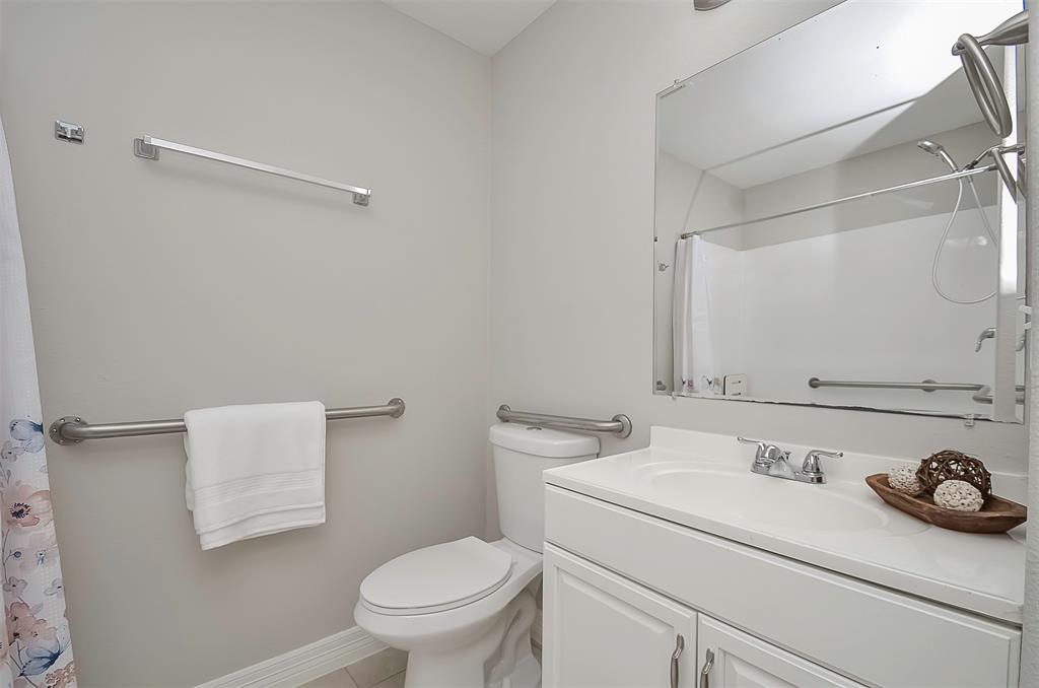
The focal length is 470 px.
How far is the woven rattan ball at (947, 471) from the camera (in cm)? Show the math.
Endpoints: (916, 471), (991, 476)
True size ≈ 12.7 cm
Size in the image = √((991 − 916)² + (476 − 471)²) = 75 px
Depth = focal length × true size ÷ size in the image = 470 × 12.7 ÷ 75 = 79.6 cm
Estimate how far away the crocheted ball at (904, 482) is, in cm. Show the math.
Endpoints: (887, 481), (919, 481)
True size ≈ 5.8 cm
Size in the image = 919 − 887 = 32 px
Depth = focal length × true size ÷ size in the image = 470 × 5.8 ÷ 32 = 85.2 cm
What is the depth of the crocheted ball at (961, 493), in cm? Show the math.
Endpoints: (933, 493), (984, 501)
True size ≈ 8.3 cm
Size in the image = √((984 − 933)² + (501 − 493)²) = 52 px
Depth = focal length × true size ÷ size in the image = 470 × 8.3 ÷ 52 = 75.0 cm
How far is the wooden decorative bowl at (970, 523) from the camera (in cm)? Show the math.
Endpoints: (866, 483), (1027, 515)
True size ≈ 26.1 cm
Size in the image = √((1027 − 866)² + (515 − 483)²) = 164 px
Depth = focal length × true size ÷ size in the image = 470 × 26.1 ÷ 164 = 74.8 cm
